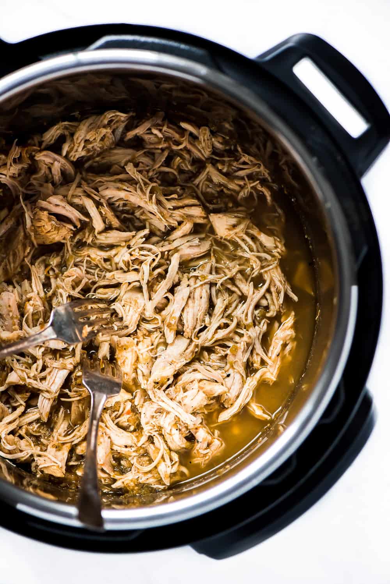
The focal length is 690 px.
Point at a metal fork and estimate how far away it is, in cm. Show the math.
Pixel: (100, 392)
Opposite edges: (88, 526), (101, 361)
Apparent size = sqrt((101 - 88)^2 + (526 - 361)^2) = 166 px
Physical size ≈ 9.2 cm
Depth = focal length * physical size / apparent size = 690 * 9.2 / 166 = 38.2 cm
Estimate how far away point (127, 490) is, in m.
0.415
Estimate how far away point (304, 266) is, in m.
0.414
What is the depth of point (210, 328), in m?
0.432
